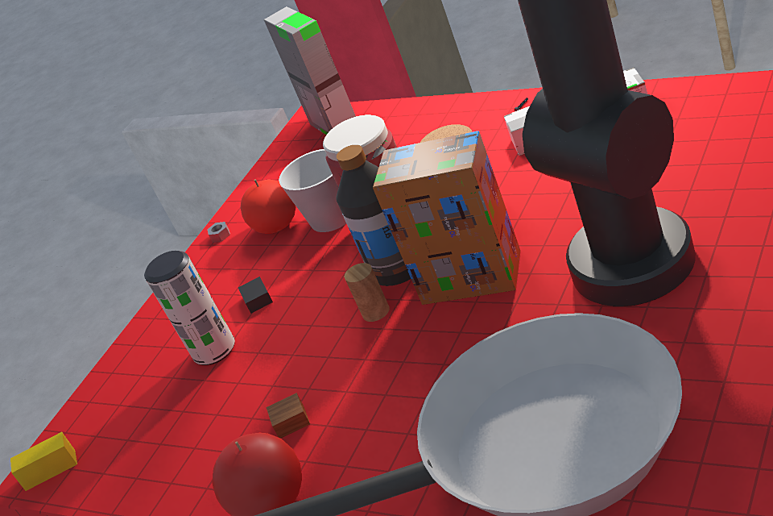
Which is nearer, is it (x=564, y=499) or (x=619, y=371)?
(x=564, y=499)

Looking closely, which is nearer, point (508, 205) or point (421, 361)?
point (421, 361)

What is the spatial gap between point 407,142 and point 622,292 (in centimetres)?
50.9

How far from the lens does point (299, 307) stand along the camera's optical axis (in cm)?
134.4

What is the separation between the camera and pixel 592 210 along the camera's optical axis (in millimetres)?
1121

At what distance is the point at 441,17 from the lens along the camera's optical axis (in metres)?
3.072

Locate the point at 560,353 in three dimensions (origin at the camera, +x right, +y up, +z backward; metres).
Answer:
(0.169, -0.092, -1.112)

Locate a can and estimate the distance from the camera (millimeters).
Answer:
[189,307], 1263 millimeters

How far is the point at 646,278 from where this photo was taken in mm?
1127

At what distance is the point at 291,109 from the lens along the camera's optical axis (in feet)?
11.929

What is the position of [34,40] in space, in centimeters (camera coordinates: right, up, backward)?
(-154.5, 95.2, -503.0)

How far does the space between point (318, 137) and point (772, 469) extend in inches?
35.47

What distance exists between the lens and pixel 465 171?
3.758ft

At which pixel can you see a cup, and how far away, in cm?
(314, 197), 140.9 cm

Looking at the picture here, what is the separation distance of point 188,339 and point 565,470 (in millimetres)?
482

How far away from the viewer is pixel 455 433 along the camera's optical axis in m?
1.079

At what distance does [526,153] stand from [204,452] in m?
0.453

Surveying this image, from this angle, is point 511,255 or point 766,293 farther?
point 511,255

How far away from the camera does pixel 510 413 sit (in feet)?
3.562
